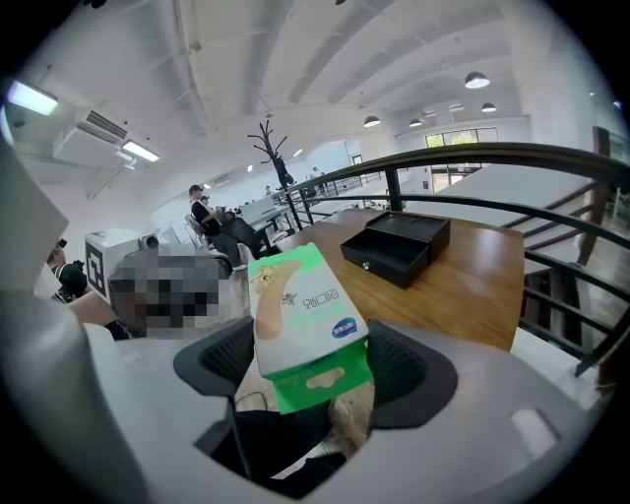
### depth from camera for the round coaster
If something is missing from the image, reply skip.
skip

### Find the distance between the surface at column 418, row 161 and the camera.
about 54.4 centimetres

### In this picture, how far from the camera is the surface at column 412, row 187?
about 527.6 centimetres

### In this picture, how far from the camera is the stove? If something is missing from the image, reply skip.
skip

